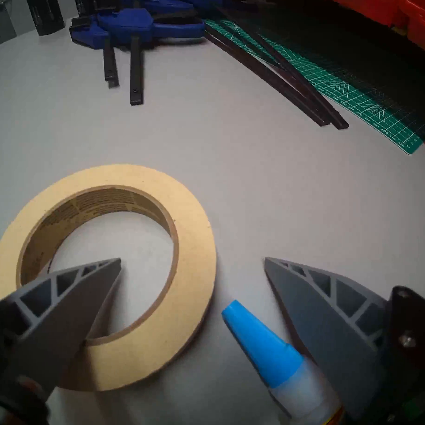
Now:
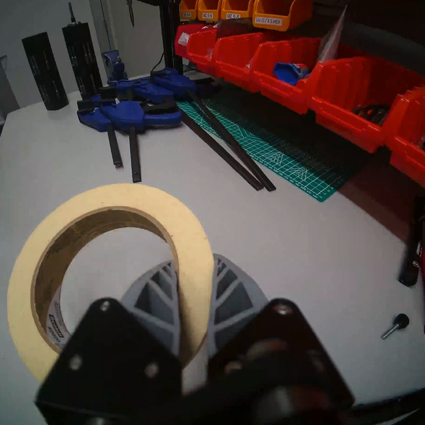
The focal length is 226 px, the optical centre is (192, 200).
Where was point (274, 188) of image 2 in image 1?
[345, 125]
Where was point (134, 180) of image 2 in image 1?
[132, 101]
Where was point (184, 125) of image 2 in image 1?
[208, 42]
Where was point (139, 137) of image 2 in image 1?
[146, 54]
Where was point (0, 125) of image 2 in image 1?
hidden
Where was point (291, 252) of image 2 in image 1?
[383, 224]
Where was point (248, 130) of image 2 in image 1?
[296, 53]
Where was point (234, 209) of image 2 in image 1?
[287, 150]
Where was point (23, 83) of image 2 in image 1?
[28, 26]
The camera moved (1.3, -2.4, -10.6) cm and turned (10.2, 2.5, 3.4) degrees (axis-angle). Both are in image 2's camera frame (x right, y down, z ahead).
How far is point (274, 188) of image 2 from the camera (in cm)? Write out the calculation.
Same point in image 1: (345, 125)
Lens distortion: too large to triangulate
Depth by eye ≈ 30.8 cm
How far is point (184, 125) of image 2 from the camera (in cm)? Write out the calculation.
Same point in image 1: (208, 42)
Lens distortion: too large to triangulate
Depth by eye ≈ 45.7 cm
